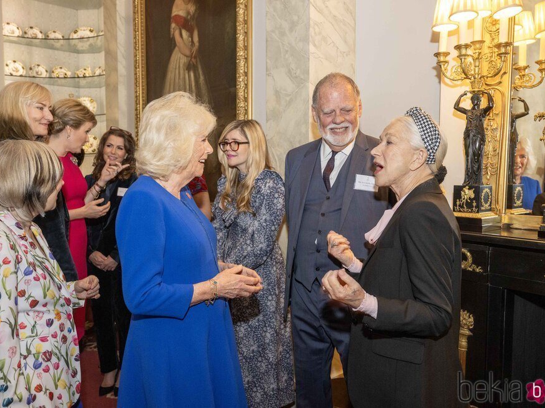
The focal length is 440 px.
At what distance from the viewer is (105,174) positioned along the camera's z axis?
134 inches

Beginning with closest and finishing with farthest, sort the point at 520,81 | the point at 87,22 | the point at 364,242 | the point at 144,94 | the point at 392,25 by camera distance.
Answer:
the point at 364,242 < the point at 520,81 < the point at 392,25 < the point at 144,94 < the point at 87,22

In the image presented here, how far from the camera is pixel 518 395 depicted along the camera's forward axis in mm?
2777

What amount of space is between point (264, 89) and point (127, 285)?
271 centimetres

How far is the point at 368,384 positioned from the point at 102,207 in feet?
7.56

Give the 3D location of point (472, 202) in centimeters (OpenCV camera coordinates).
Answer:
(134, -1, 297)

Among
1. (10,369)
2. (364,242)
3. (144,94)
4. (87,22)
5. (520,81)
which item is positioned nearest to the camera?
(10,369)

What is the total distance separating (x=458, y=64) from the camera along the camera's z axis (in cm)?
314

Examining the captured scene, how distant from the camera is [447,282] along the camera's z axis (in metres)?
1.61

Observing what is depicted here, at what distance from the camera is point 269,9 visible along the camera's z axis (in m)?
3.84

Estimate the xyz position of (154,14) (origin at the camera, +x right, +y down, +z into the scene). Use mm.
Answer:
(-1444, -2333, 5325)

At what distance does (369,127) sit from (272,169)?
3.76ft

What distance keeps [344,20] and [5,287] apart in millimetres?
3253

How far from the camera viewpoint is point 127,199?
168 cm

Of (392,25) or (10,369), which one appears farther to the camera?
(392,25)

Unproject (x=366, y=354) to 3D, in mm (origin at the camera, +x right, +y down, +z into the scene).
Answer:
(382, 615, 1797)

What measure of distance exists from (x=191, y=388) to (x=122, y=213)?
74 cm

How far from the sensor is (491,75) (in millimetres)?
3038

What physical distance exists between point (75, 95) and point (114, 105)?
5.39 ft

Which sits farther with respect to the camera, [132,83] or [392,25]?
[132,83]

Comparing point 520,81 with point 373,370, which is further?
point 520,81

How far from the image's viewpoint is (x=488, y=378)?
2.76m

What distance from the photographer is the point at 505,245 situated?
2622 millimetres
